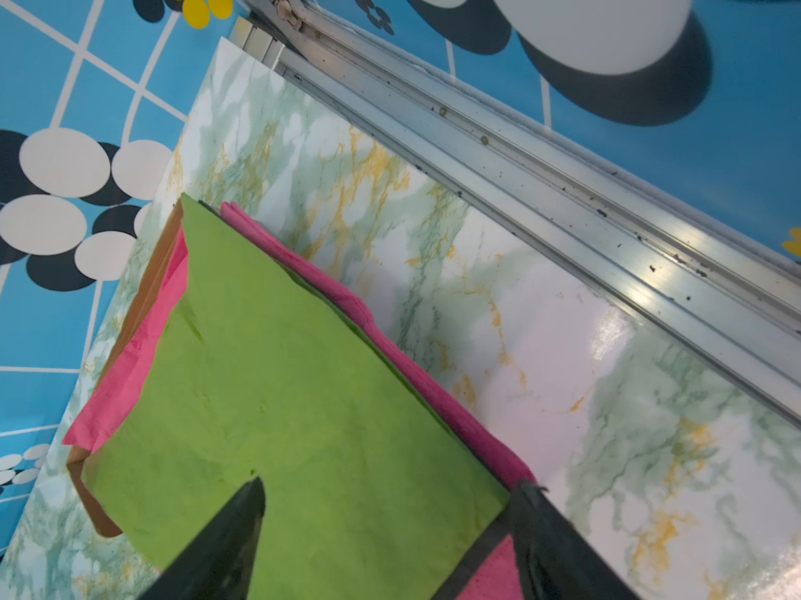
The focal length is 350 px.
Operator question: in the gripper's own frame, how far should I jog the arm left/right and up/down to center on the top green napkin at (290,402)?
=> left: 4.1 cm, down: 2.2 cm
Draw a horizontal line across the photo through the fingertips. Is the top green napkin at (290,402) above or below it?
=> above
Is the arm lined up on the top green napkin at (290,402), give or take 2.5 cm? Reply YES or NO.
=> NO
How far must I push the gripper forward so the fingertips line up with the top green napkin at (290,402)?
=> 6.0 cm
